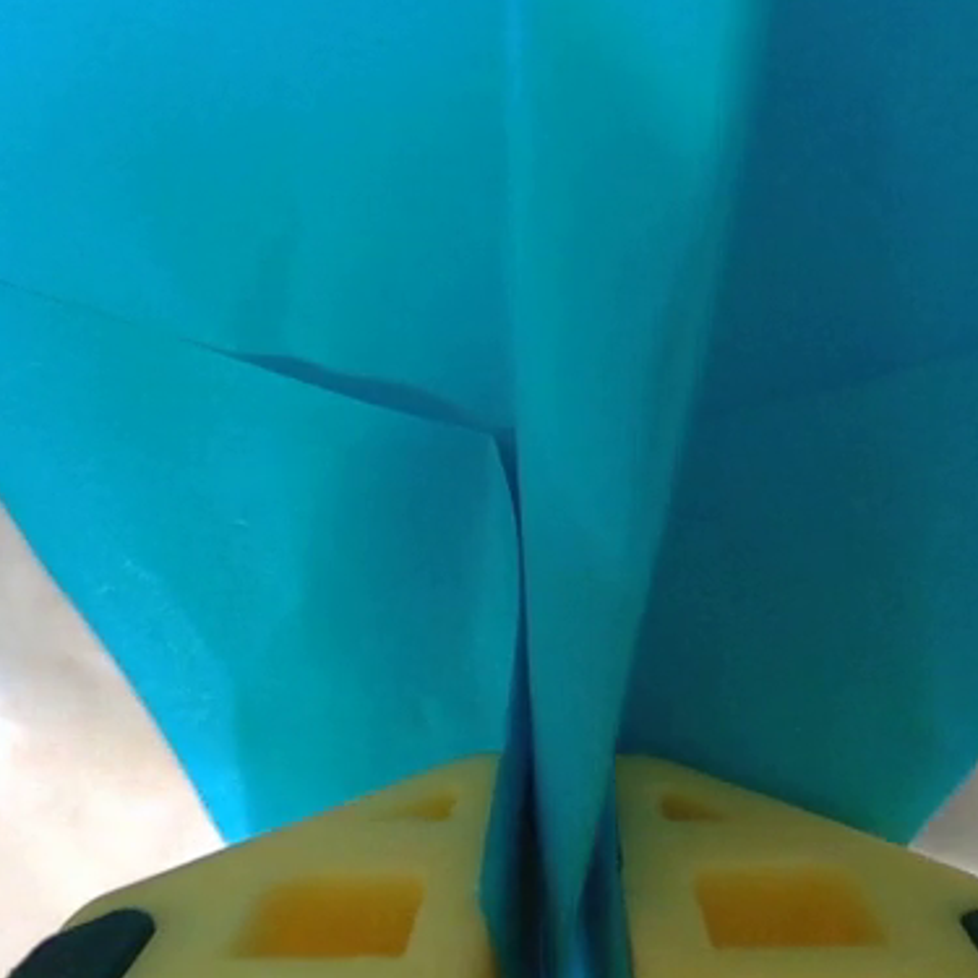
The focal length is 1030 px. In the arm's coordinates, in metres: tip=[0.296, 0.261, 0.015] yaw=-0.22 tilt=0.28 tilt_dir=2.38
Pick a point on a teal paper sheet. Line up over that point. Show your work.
Teal paper sheet: pixel (556, 272)
Going straight down, the gripper lands at: (560, 803)
Offset right in the picture ≈ -0.001 m
Offset up in the picture ≈ 0.048 m
Picture right, in the arm's axes = (cos(yaw), sin(yaw)) = (cos(-0.22), sin(-0.22)) = (0.976, -0.218)
Picture up, in the arm's axes = (-sin(yaw), cos(yaw)) = (0.218, 0.976)
Move = offset right × picture right + offset up × picture up = -0.001 × (0.976, -0.218) + 0.048 × (0.218, 0.976) = (0.009, 0.047) m
Target = tip + move = (0.296, 0.261) + (0.009, 0.047) = (0.305, 0.308) m
Length of the move = √(0.009² + 0.047²) = 0.048 m
Lined up before the move (within 0.02 m)? 0.048 ≥ 0.02, so no
